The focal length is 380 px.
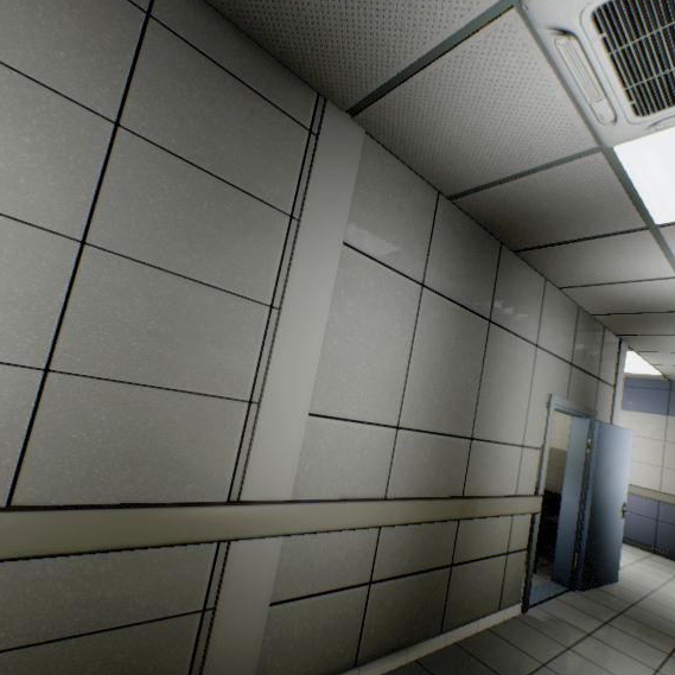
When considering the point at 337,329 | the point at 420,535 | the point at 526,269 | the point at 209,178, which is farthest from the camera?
the point at 526,269

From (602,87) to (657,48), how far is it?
21 cm

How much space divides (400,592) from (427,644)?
0.58 metres

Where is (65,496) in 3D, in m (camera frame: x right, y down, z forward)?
(-1.01, 0.59, 1.39)

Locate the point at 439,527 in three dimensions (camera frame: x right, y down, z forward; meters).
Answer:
(0.77, 1.45, 2.82)

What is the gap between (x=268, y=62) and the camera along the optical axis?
1.93 metres

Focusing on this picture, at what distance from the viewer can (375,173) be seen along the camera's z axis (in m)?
2.39

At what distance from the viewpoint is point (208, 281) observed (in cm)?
173

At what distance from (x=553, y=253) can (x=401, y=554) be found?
2.74m

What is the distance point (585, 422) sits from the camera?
15.5ft

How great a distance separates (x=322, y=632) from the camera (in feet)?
7.00

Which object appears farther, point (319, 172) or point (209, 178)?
point (319, 172)

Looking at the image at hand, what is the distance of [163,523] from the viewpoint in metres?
1.56

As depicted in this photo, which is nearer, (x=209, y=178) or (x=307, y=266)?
(x=209, y=178)

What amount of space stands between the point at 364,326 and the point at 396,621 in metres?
2.04

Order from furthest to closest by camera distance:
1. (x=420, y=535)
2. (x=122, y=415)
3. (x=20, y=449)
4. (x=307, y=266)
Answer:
(x=420, y=535), (x=307, y=266), (x=122, y=415), (x=20, y=449)

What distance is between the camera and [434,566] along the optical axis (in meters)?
2.79

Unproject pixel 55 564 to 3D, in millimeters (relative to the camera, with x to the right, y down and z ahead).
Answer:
(-1043, 838, 1367)

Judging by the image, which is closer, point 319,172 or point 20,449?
point 20,449

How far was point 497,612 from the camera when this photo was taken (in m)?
3.34

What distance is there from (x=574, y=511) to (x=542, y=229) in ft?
11.9

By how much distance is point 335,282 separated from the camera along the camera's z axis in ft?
7.20

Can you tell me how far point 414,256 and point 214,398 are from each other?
5.36 feet
